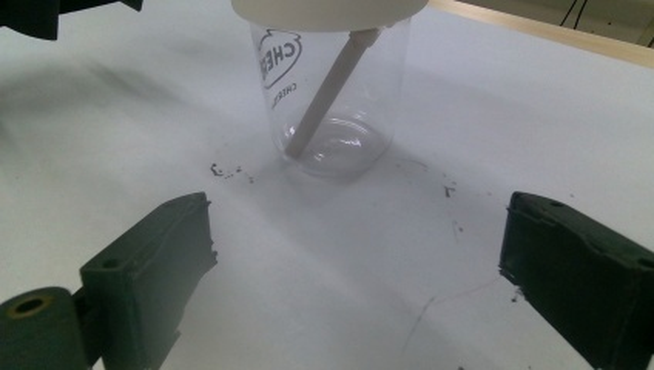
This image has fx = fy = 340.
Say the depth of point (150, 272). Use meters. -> I'd say 0.061 metres.
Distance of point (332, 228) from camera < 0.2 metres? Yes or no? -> Yes
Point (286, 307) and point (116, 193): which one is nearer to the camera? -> Point (286, 307), I think.
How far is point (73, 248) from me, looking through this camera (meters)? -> I'd say 0.162 metres.
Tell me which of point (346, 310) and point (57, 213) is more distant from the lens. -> Point (57, 213).
